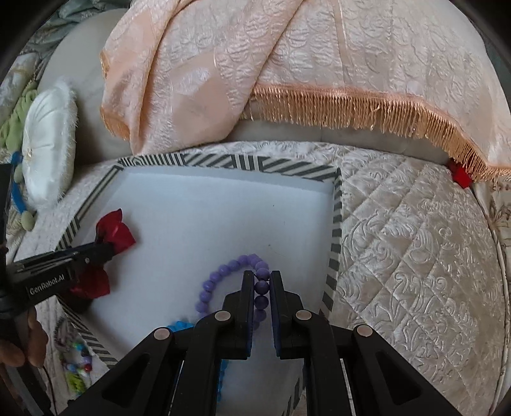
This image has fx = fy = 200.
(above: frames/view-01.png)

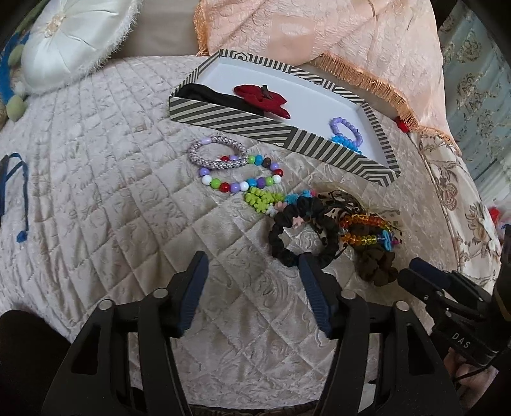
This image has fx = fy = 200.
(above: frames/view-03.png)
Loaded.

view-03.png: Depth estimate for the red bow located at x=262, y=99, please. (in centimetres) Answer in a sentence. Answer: The red bow located at x=262, y=99 sits 22.7 centimeters from the camera.
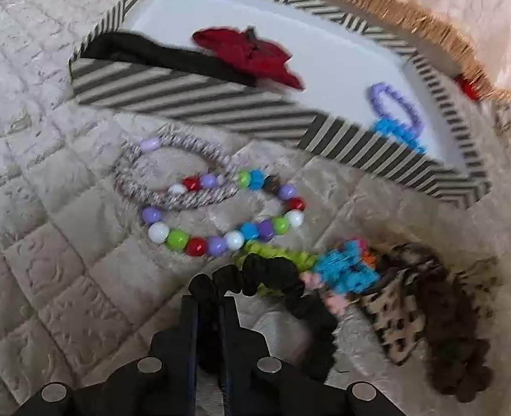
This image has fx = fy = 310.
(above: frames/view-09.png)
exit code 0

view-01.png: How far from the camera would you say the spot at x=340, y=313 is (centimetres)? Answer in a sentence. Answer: From where the picture was taken, the spot at x=340, y=313 is about 13.1 centimeters away.
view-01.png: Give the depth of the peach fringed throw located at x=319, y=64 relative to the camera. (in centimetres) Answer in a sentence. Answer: The camera is separated from the peach fringed throw located at x=319, y=64 by 16.2 centimeters.
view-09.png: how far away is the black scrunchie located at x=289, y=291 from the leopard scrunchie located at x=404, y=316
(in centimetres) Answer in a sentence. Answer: The 3D distance between the leopard scrunchie located at x=404, y=316 and the black scrunchie located at x=289, y=291 comes to 7.5 centimeters.
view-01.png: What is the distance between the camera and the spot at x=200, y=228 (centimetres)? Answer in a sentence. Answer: Measured from the camera, the spot at x=200, y=228 is 19.2 centimeters away.
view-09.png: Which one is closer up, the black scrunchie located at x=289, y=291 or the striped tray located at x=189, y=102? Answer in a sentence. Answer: Of the black scrunchie located at x=289, y=291 and the striped tray located at x=189, y=102, the one in front from the camera's view is the black scrunchie.
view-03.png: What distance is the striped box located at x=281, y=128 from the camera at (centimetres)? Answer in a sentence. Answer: Measured from the camera, the striped box located at x=281, y=128 is 20.6 centimeters away.
